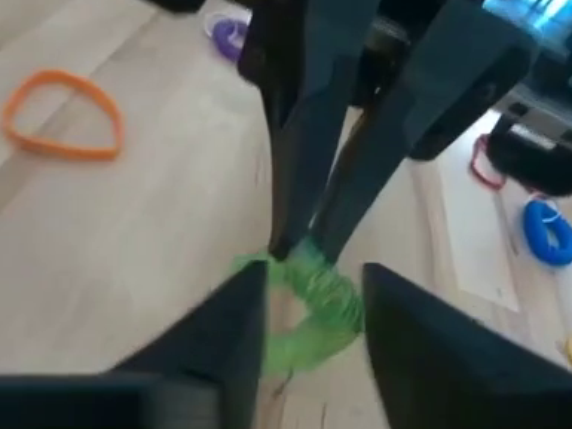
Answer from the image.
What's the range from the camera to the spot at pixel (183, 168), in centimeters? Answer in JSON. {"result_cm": 24.5}
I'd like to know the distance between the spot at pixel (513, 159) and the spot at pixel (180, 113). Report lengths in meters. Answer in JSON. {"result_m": 0.178}
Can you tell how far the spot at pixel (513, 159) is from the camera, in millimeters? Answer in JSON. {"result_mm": 179}
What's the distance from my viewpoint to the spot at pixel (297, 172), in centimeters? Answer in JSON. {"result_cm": 10.9}
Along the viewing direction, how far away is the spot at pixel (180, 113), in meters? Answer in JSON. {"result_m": 0.274}
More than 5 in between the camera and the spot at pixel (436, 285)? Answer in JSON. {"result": true}
